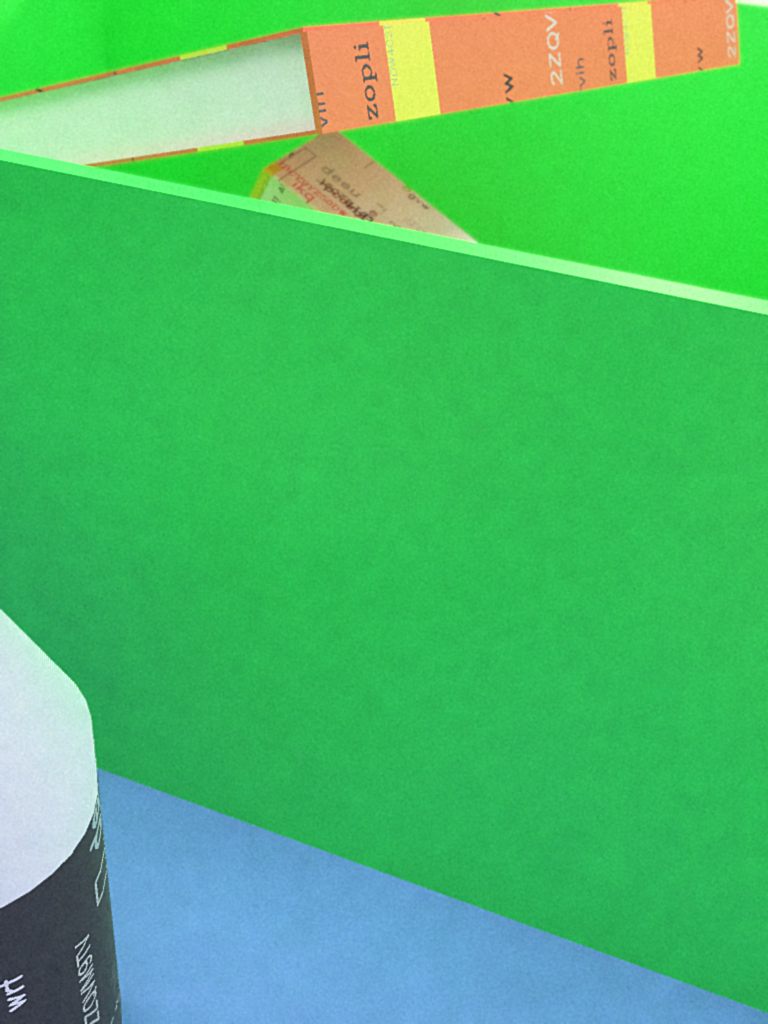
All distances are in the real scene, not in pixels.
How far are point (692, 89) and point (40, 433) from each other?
311 millimetres

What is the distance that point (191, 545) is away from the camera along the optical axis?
0.909 ft

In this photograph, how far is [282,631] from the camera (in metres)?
0.280

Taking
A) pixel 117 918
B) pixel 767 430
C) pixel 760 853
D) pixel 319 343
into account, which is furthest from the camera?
pixel 117 918

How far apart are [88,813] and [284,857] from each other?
0.113m

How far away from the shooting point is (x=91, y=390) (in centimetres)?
26.5

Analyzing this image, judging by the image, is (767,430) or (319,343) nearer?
(767,430)

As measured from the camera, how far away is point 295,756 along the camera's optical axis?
30.0 cm

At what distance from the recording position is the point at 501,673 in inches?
10.27

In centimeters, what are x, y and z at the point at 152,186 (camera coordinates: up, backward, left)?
(6.4, -23.5, 4.6)

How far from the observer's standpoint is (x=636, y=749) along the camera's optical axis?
10.12 inches

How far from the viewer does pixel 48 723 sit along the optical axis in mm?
197

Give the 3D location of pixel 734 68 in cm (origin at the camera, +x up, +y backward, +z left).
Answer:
(16.9, -45.5, -13.4)

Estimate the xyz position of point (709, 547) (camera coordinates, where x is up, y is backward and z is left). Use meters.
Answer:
(-0.007, -0.226, -0.062)

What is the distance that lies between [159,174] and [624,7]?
0.295m

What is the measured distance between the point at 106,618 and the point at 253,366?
91mm

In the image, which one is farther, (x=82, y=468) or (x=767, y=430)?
(x=82, y=468)

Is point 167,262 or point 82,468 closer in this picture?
point 167,262

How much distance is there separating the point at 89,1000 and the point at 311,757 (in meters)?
0.087

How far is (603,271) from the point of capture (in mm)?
211

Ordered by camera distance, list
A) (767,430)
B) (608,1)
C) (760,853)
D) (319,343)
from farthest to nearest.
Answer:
(608,1), (760,853), (319,343), (767,430)

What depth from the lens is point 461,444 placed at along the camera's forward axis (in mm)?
235

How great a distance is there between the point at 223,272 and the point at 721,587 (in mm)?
115
